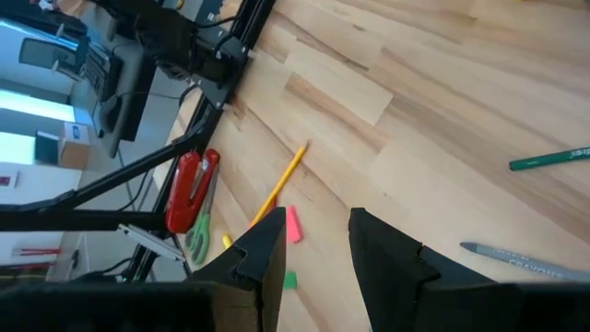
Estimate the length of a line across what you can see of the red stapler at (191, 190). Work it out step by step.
True span ≈ 6.1 cm
Edges: (173, 183), (203, 195)
Span in the image = √((203 - 173)² + (195 - 183)²) = 32 px
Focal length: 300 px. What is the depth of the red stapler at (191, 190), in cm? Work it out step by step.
Depth = focal length · true span / span in the image = 300 · 6.1 / 32 = 57.2 cm
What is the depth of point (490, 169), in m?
0.258
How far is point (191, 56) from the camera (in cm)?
49.2
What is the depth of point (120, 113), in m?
0.858
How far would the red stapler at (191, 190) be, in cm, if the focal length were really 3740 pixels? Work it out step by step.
Depth = focal length · true span / span in the image = 3740 · 6.1 / 32 = 712.9 cm
